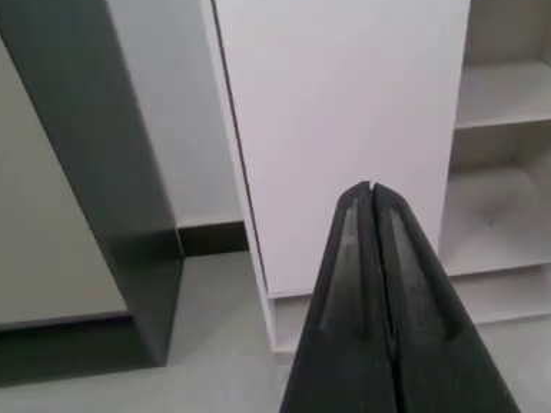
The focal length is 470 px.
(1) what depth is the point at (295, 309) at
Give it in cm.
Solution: 83.7
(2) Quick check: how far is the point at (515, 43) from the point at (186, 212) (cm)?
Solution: 70.0
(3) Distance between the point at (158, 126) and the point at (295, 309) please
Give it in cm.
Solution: 41.0
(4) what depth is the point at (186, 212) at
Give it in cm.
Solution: 97.8
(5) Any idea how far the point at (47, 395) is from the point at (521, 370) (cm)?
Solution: 77.0
